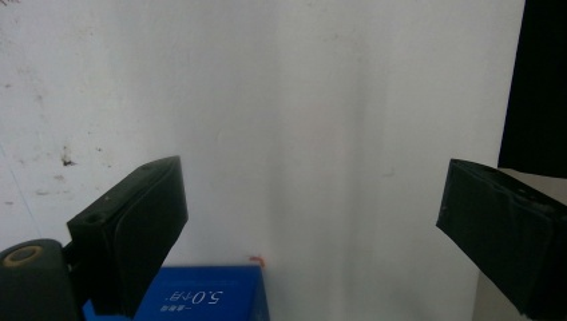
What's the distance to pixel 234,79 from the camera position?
roughly 158 mm

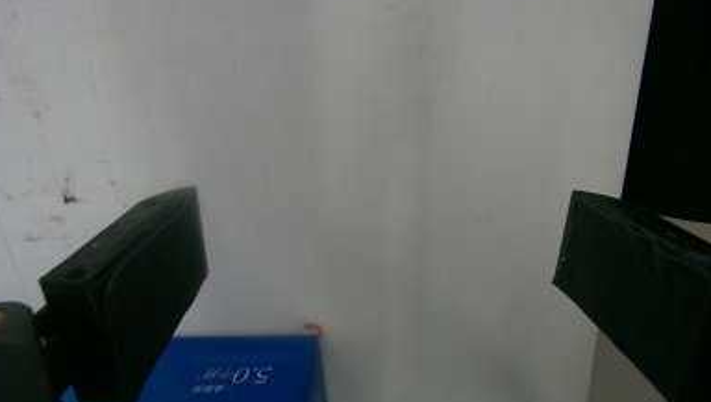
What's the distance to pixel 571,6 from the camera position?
roughly 160 mm

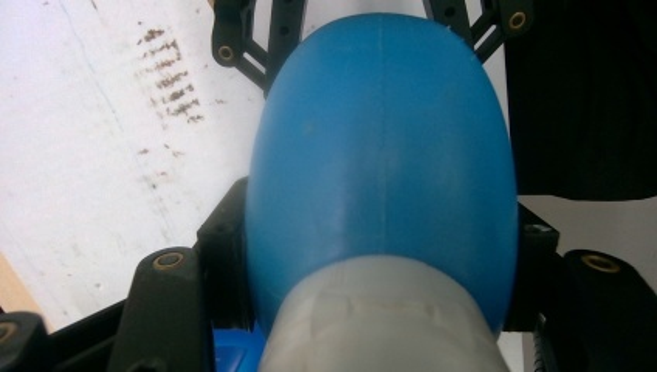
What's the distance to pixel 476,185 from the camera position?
roughly 69 mm

